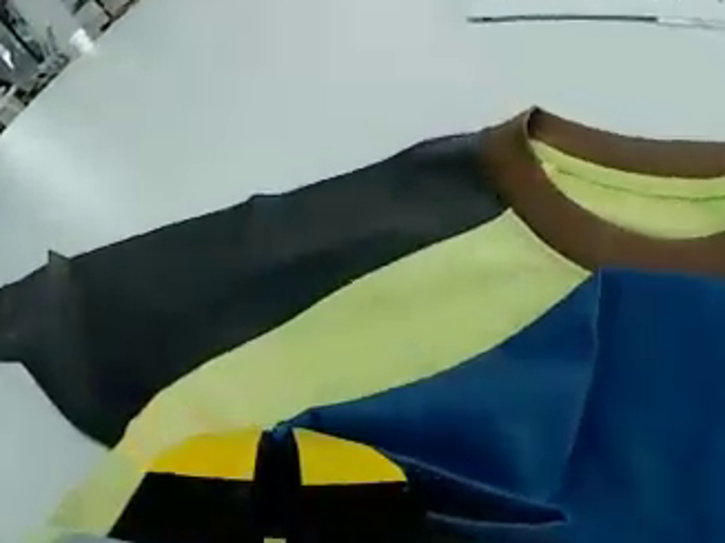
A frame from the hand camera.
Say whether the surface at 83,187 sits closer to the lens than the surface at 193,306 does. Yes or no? no
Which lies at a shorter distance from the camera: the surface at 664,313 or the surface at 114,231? the surface at 664,313
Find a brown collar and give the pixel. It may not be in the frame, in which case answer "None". 657,224
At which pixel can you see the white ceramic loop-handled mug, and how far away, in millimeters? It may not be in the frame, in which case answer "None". None
